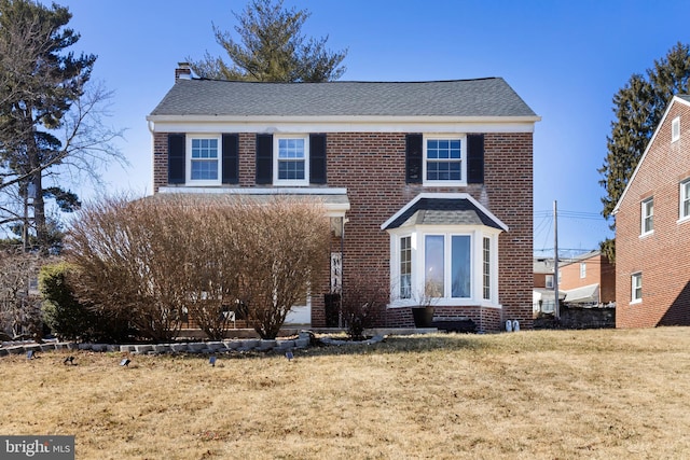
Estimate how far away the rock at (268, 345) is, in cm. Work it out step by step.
Opposite edges: (258, 344), (276, 345)
Actual size ≈ 31.1 cm
Apparent size = √((276 − 258)² + (345 − 344)²) = 18 px
Focal length ≈ 830 px
Depth = focal length × actual size / apparent size = 830 × 31.1 / 18 = 1434.1 cm
